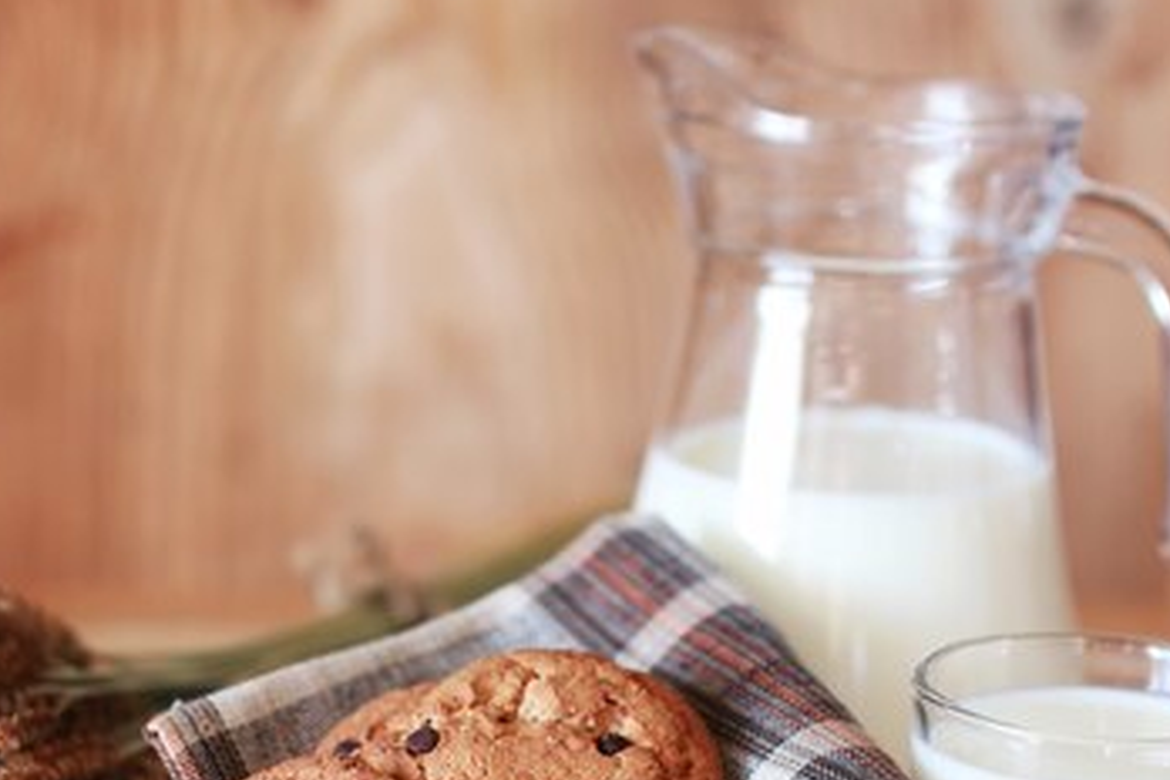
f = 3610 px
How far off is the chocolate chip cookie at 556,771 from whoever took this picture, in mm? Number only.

709

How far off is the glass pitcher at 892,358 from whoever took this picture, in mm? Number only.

822

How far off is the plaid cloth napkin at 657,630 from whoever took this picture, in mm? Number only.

789

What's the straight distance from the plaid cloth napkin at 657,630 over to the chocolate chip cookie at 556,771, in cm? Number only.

8.7

